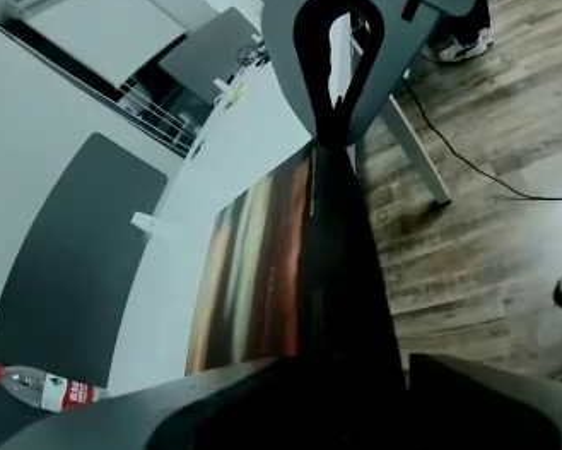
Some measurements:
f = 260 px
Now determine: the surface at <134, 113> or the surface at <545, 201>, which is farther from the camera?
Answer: The surface at <134, 113>.
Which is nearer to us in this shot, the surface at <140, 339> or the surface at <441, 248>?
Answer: The surface at <140, 339>.
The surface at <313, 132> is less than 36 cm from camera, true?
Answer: Yes.
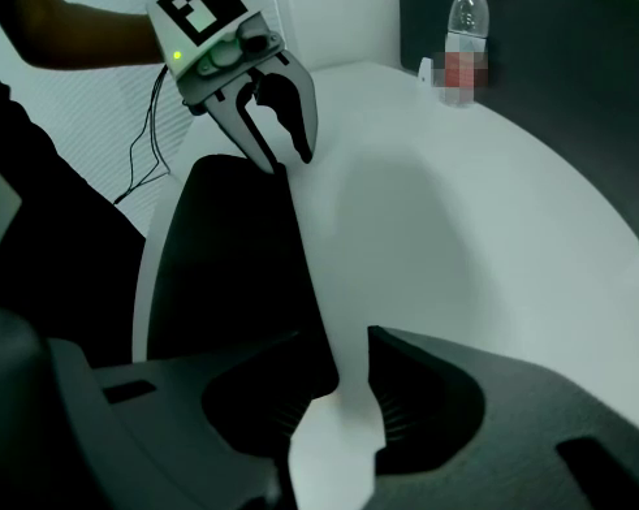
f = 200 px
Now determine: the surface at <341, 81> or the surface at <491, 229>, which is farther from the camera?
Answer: The surface at <341, 81>.
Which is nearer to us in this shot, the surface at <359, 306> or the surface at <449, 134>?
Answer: The surface at <359, 306>.
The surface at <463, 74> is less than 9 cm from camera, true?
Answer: No.
